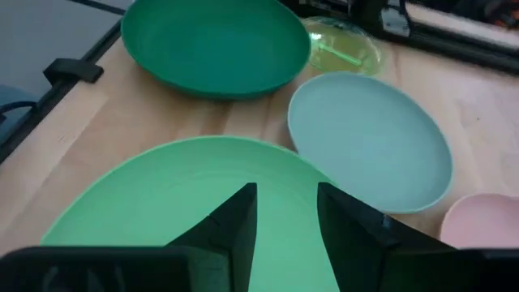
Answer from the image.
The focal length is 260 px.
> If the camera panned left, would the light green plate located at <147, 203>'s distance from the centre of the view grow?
No
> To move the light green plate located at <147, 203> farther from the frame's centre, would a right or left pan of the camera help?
Right
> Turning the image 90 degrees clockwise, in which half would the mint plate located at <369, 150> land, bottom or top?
Bottom
